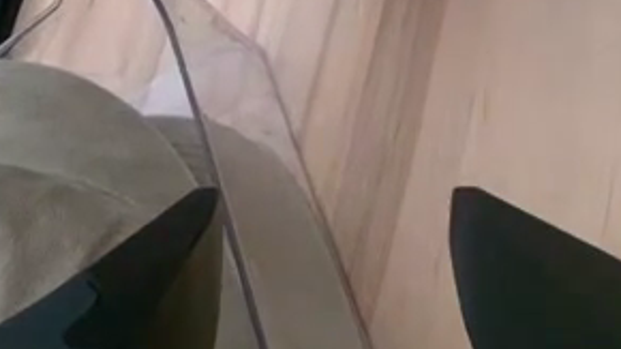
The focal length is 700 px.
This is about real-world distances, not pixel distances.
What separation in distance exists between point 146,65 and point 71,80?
8.5 centimetres

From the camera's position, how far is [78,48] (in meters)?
0.376

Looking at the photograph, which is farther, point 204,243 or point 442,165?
point 442,165

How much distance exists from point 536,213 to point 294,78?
0.380 ft

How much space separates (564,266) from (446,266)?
0.172 m

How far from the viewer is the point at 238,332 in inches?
7.22

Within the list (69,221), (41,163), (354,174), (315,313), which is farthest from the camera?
(354,174)

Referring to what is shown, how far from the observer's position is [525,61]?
250 mm

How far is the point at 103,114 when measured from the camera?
24.8 centimetres

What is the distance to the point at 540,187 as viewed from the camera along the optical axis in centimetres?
23.8

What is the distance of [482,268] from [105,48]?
31.1 cm

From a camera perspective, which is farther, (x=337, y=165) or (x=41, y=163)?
(x=337, y=165)

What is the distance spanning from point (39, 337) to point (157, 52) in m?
0.296

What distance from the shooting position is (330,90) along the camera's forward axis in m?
0.287

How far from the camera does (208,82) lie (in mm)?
321

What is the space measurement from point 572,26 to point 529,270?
18.7 cm

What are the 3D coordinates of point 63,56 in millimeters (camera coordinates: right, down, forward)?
(-140, -66, 380)

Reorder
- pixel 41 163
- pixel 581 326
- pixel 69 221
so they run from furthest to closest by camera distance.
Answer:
pixel 41 163, pixel 69 221, pixel 581 326

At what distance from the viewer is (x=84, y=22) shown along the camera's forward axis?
0.378m

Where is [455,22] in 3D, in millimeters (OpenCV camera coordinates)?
(56, -59, 266)

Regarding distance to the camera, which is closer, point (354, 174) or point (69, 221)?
point (69, 221)

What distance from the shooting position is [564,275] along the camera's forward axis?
7.7 cm

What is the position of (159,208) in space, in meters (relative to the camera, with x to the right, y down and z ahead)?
(-0.045, 0.010, 0.205)
